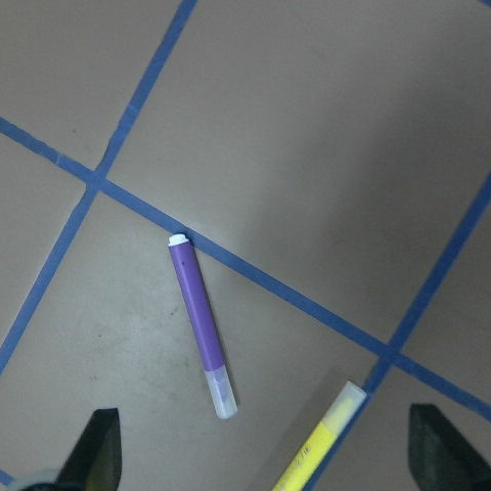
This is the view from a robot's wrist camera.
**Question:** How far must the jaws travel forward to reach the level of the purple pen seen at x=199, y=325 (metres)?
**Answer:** about 0.174 m

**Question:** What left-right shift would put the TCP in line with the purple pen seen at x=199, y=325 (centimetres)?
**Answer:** left by 3.1 cm

